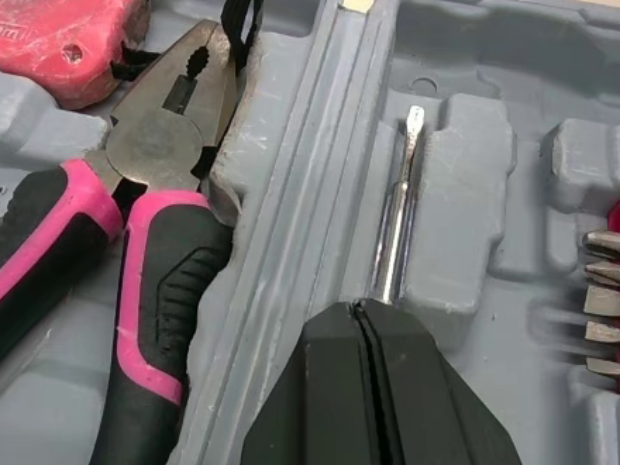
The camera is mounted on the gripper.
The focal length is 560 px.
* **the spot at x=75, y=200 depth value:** 4.5 in.
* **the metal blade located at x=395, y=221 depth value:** 4.7 in.
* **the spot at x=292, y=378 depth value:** 3.1 in.
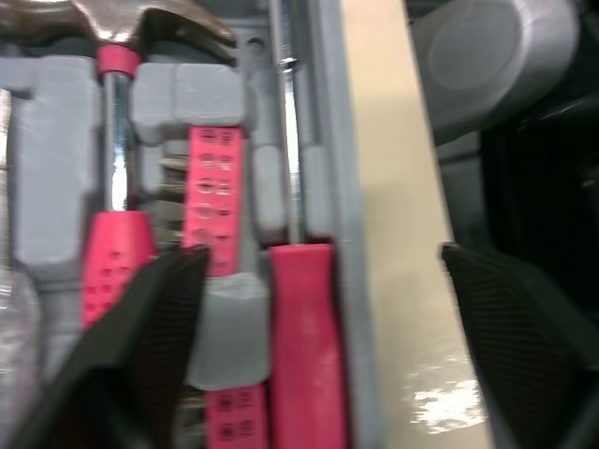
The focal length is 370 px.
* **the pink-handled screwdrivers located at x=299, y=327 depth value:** 4.2 in.
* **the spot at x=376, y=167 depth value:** 5.5 in.
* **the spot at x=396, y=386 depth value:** 5.1 in.
